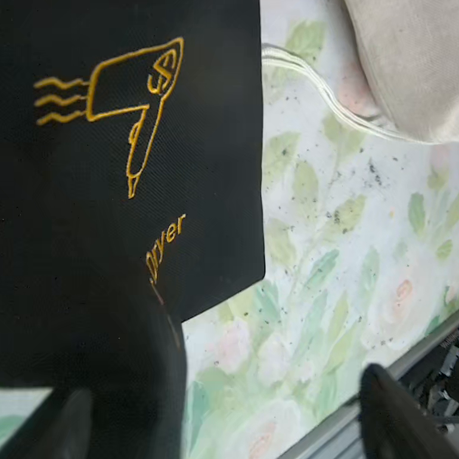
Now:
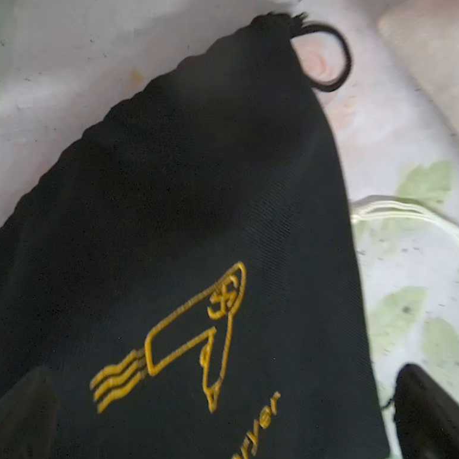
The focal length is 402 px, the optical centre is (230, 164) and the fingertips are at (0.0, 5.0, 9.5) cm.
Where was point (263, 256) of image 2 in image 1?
[196, 50]
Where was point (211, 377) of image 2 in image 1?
[135, 162]
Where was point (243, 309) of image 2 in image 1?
[172, 101]
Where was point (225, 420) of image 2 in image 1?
[139, 215]
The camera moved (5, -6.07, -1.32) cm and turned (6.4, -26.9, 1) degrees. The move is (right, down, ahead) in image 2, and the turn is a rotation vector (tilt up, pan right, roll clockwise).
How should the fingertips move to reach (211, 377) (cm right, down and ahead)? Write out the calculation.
In image 1: (135, 162)
Lens distortion: small, but non-square pixels can throw off triangulation
Depth ≈ 16.0 cm
Right of the camera ≈ -0.7 cm
Down from the camera ≈ 7.9 cm
From the fingertips = (right, down, depth) - fingertips = (-0.7, 7.9, 16.0) - (0.0, 5.0, 9.5) = (-0.7, 2.9, 6.5) cm
Is that point where the fingertips would close? no
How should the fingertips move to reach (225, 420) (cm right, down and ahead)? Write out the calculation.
In image 1: (139, 215)
Lens distortion: small, but non-square pixels can throw off triangulation
Depth ≈ 16.6 cm
Right of the camera ≈ -0.2 cm
Down from the camera ≈ 9.9 cm
From the fingertips = (right, down, depth) - fingertips = (-0.2, 9.9, 16.6) - (0.0, 5.0, 9.5) = (-0.2, 4.9, 7.1) cm
Is that point where the fingertips would close? no
